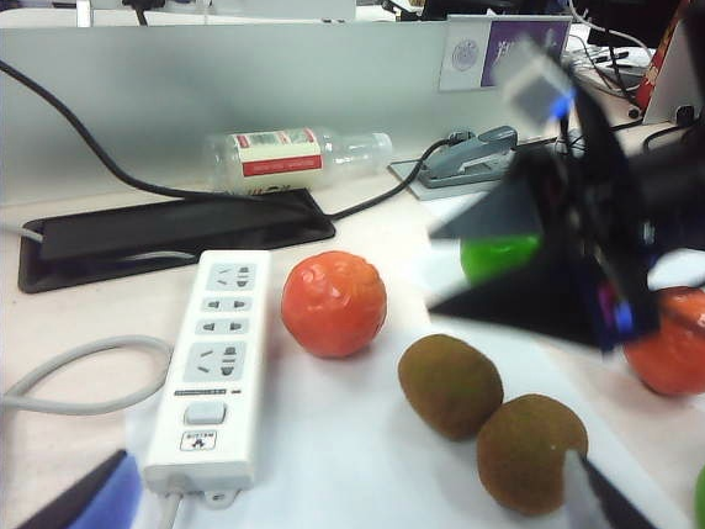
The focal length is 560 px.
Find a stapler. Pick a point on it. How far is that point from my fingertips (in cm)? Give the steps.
Where the fingertips would meet: pixel (348, 460), depth: about 9.5 cm
Stapler: pixel (481, 159), depth: about 65.4 cm
Ahead = object depth - fingertip depth = 65.4 - 9.5 = 55.9 cm
Right of the fingertips: about 10.1 cm
Down from the fingertips: about -12.7 cm
Distance = sqrt(ahead^2 + right^2 + down^2) = sqrt(55.9^2 + 10.1^2 + (-12.7)^2) = 58.2 cm
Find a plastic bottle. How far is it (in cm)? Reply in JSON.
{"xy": [253, 163], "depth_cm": 54.7}
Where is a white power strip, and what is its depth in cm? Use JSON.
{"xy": [203, 444], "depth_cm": 30.0}
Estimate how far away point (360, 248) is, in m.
0.53
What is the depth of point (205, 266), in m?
0.43
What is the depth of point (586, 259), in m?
0.23
